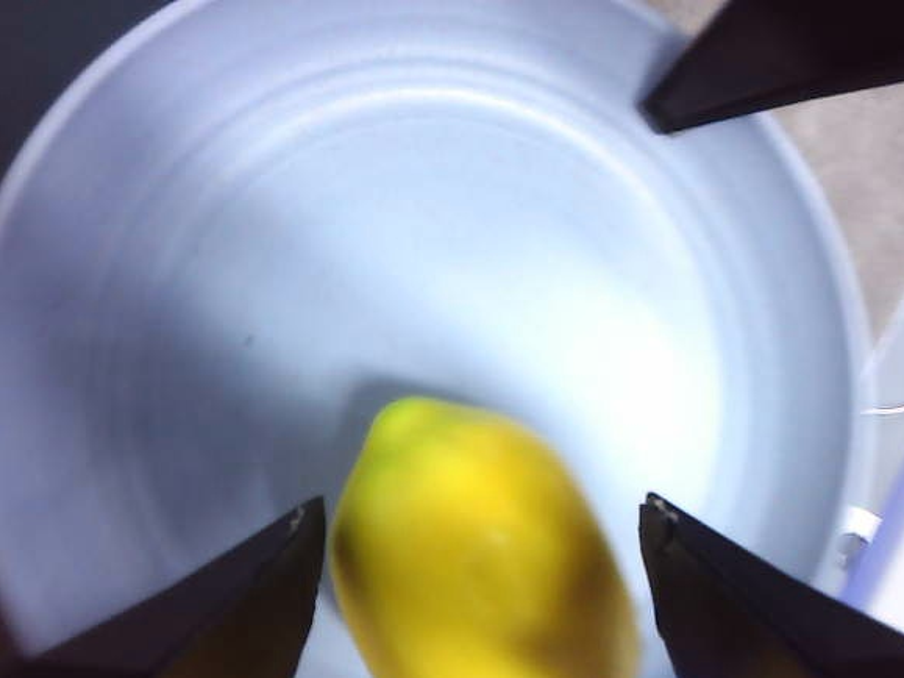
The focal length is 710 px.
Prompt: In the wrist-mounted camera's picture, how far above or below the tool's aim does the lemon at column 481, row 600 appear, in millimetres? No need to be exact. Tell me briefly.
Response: The lemon at column 481, row 600 is 14mm down.

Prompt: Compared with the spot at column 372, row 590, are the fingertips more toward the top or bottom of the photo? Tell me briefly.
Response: The fingertips are closer to the top edge than the spot at column 372, row 590.

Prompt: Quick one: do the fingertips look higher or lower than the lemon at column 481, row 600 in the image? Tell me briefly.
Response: The fingertips are higher in the image.

